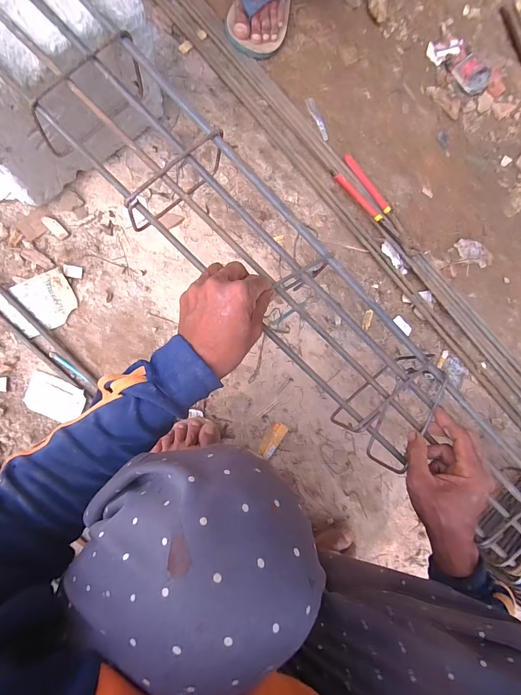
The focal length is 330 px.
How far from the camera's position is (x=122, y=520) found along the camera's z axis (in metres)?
0.197

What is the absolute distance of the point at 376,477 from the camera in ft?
2.053

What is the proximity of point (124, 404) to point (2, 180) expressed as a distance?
46.9 cm

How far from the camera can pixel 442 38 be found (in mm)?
681

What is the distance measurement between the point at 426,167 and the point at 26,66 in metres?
0.661

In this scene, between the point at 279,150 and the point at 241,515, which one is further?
the point at 279,150

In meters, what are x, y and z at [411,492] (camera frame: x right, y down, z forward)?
(0.169, 0.162, 0.373)

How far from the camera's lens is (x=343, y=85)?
0.640m

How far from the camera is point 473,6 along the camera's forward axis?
2.284 ft

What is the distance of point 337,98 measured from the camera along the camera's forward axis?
2.100 ft

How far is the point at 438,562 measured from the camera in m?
0.363

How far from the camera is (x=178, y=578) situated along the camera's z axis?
0.154m

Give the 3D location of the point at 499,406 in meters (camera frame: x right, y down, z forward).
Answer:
(0.479, 0.118, 0.668)

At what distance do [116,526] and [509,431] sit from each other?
0.762 m

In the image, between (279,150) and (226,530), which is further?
(279,150)

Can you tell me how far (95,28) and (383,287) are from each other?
560mm

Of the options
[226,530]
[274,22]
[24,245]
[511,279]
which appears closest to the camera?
[226,530]

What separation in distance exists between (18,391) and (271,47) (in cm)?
73.8

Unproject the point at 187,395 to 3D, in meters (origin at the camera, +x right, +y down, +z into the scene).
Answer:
(-0.065, 0.042, 0.293)

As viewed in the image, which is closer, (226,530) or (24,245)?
(226,530)

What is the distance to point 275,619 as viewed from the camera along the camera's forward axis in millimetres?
153

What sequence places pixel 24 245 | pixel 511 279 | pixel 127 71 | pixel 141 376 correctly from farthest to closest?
pixel 511 279, pixel 24 245, pixel 127 71, pixel 141 376

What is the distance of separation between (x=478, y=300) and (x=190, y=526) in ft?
2.313
